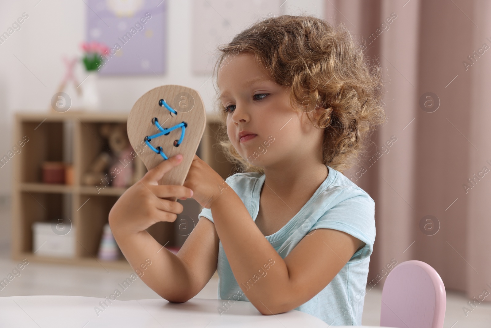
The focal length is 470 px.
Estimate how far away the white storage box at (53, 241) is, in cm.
256.4
